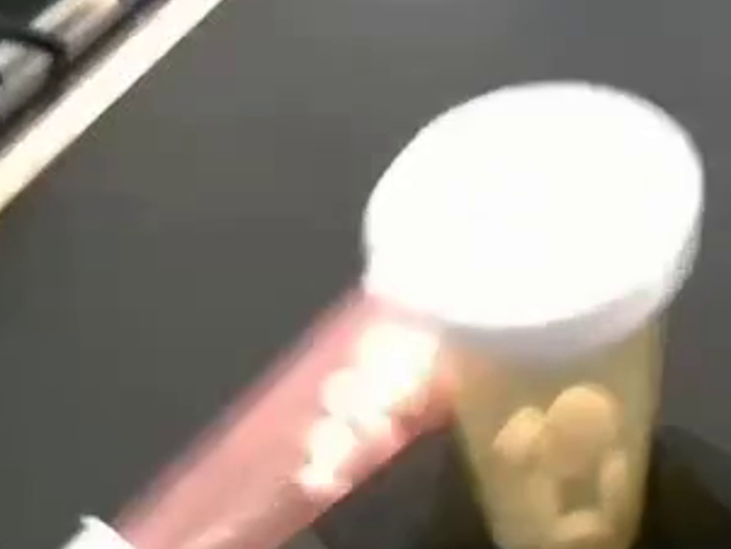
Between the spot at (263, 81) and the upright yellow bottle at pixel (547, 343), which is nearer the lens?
upright yellow bottle at pixel (547, 343)
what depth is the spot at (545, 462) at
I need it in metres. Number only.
0.084
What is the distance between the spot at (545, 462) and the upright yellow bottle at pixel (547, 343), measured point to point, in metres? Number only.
0.022
